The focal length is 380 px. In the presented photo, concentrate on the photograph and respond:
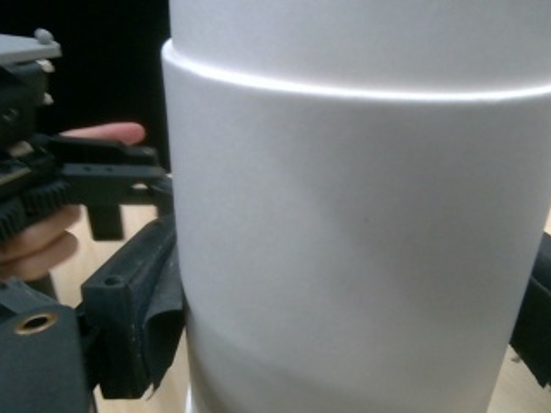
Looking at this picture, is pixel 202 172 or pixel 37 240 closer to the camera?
pixel 202 172

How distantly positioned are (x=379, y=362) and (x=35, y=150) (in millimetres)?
204

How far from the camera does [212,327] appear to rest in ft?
0.210

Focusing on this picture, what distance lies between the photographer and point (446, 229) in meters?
0.045

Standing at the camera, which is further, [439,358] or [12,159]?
[12,159]

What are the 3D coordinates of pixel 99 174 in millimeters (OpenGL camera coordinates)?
(-92, 17, -201)

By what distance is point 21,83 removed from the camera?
0.184 metres

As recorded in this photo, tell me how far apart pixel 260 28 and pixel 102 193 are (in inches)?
7.28

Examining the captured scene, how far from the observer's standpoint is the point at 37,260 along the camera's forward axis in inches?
8.14

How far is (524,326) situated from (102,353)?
0.082m

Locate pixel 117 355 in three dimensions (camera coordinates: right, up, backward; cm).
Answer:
(-2.8, -2.7, -6.8)

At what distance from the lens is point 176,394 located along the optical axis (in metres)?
0.232

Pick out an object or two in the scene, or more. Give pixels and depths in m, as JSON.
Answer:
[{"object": "cup", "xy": [365, 214], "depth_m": 0.045}]

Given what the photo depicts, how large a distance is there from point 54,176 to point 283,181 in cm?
19.1

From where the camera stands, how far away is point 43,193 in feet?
0.625

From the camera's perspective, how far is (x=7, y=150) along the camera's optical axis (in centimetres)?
18.8

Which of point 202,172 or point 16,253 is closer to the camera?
point 202,172

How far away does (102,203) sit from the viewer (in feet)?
0.675
